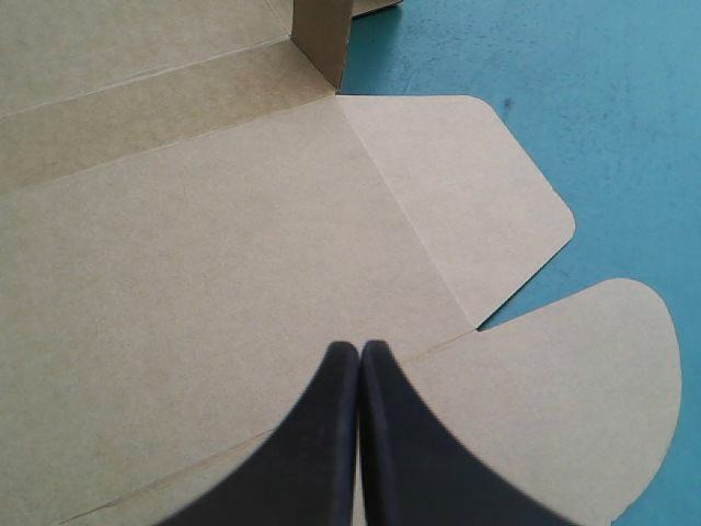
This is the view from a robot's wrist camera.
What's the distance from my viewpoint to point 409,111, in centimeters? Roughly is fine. 38 cm
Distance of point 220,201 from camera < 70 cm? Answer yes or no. yes
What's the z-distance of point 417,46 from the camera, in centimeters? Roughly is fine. 42 cm
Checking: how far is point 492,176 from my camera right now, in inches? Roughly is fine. 14 in
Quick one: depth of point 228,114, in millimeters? 371 mm
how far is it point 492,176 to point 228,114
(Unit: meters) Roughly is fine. 0.18 m
